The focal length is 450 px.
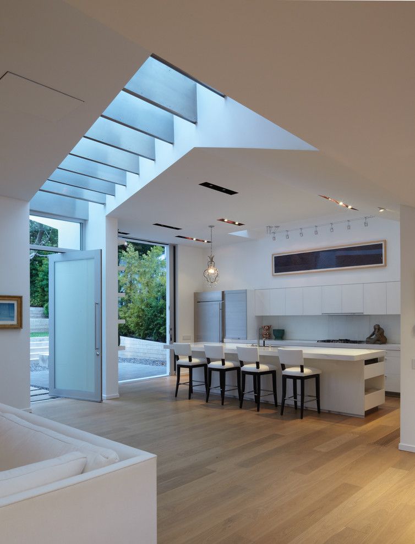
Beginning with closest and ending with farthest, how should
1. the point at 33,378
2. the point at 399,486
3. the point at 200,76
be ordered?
the point at 200,76 → the point at 399,486 → the point at 33,378

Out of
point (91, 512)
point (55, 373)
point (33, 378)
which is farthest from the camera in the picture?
point (33, 378)

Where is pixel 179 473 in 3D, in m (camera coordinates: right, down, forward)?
(-0.25, 1.79, 4.00)

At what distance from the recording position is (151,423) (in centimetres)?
577

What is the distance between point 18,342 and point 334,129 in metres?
4.97

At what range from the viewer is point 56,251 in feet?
25.7

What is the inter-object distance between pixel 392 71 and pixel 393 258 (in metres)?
6.17

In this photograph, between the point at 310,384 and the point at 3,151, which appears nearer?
the point at 3,151

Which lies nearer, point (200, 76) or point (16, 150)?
point (200, 76)

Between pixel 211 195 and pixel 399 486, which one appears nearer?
pixel 399 486

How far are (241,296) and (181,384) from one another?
89.1 inches

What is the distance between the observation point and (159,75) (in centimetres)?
434

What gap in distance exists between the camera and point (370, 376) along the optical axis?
6.11 metres

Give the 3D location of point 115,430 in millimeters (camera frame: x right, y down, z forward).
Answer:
(-1108, 1921, 5453)

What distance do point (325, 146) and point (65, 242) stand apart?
581 centimetres

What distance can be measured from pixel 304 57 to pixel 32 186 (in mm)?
4388

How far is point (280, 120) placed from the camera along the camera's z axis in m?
2.75

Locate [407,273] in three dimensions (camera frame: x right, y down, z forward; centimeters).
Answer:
(210, 2, 474)

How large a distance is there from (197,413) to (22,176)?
3.83 meters

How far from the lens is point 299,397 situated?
661cm

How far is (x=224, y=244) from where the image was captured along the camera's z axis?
10492 mm

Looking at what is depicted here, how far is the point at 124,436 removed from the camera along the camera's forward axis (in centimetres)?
520

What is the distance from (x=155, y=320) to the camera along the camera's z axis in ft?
35.8
